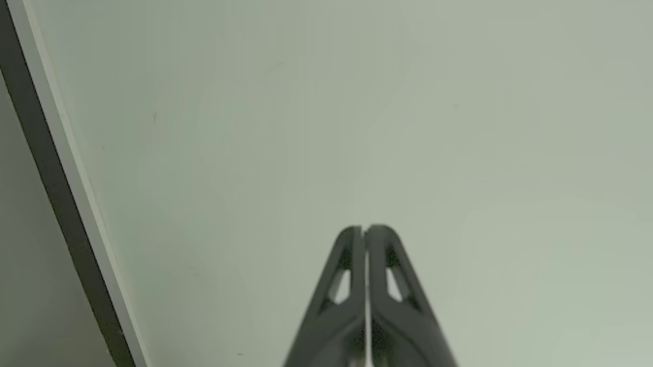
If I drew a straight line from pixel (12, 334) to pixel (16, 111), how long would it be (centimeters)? ~31.5 cm.
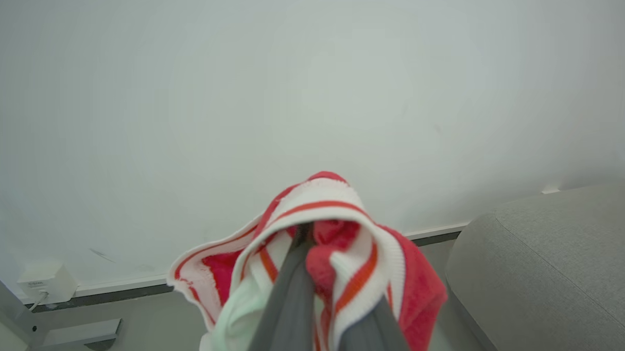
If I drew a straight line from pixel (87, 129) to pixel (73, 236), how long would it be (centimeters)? ~29.2 cm.
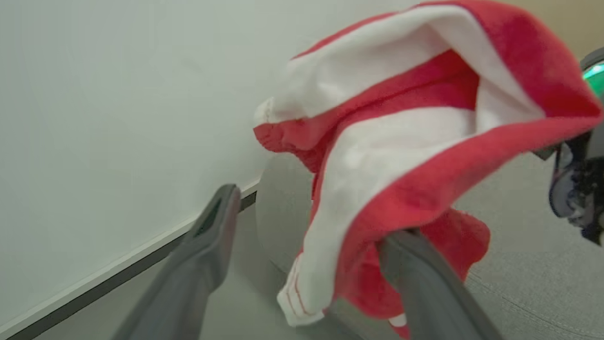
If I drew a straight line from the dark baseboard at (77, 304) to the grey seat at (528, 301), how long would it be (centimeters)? ~79.6 cm.
